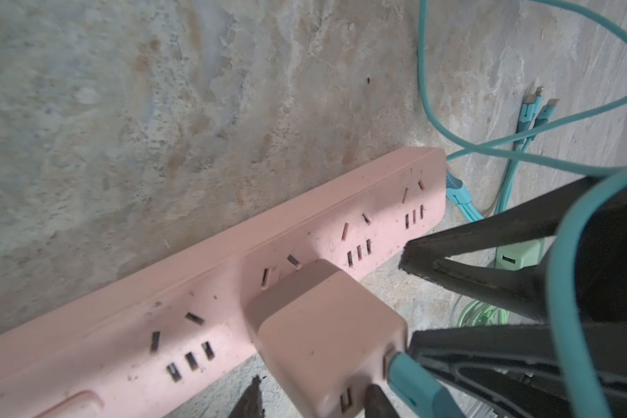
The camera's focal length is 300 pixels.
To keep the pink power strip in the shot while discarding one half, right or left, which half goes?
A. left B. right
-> B
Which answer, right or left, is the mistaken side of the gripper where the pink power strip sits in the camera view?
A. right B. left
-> A
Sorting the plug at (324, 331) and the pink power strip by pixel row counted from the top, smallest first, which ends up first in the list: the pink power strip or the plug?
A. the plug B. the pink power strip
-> A
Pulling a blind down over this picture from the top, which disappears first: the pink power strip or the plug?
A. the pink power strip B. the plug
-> B
